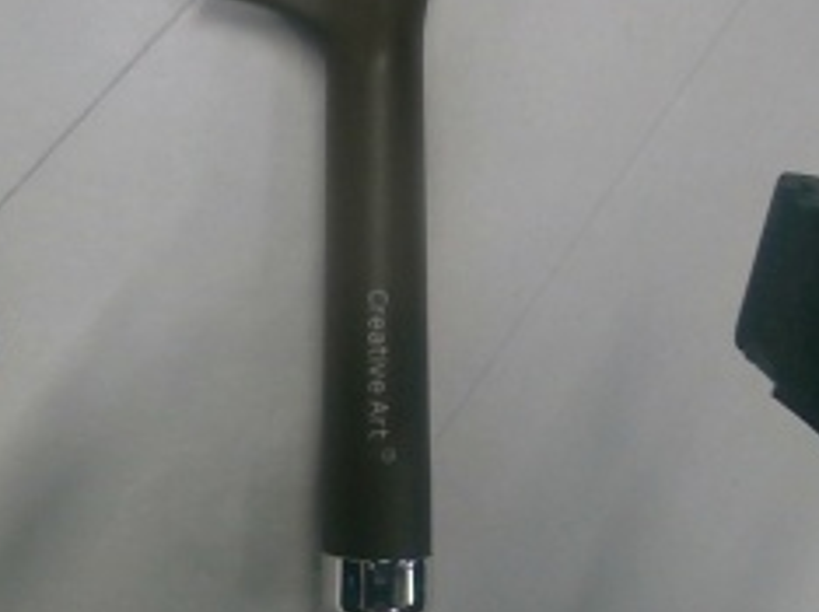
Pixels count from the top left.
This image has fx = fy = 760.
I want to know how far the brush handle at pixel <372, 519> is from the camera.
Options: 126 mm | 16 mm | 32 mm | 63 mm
126 mm
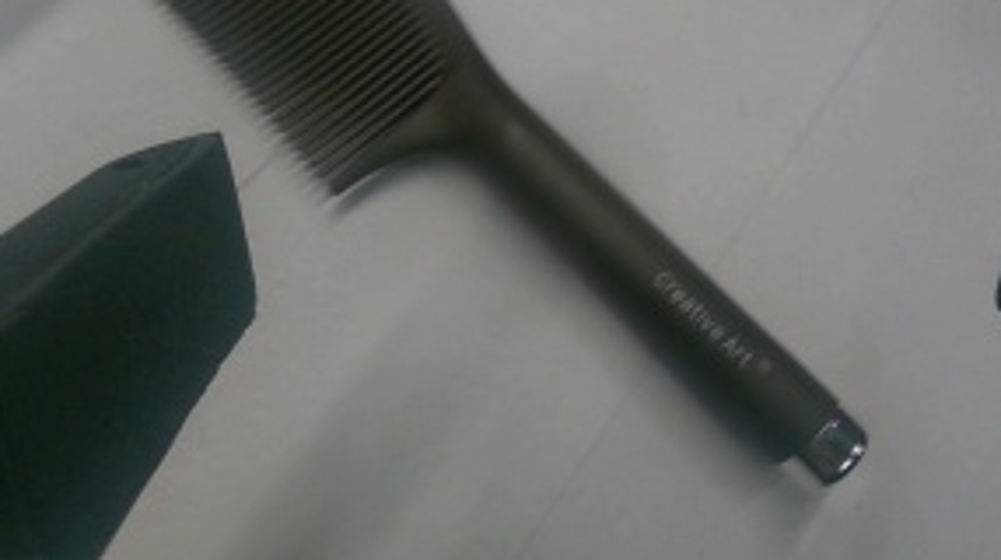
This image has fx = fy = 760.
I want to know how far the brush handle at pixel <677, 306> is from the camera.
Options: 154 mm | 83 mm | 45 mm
154 mm
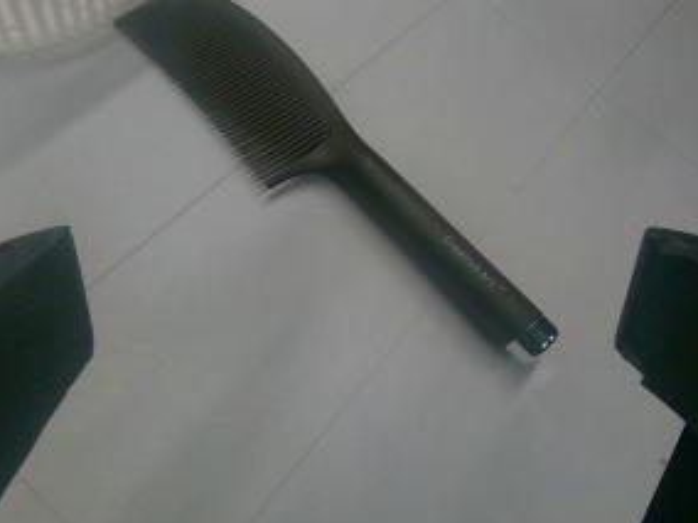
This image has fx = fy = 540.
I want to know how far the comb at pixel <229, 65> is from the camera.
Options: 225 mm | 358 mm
225 mm
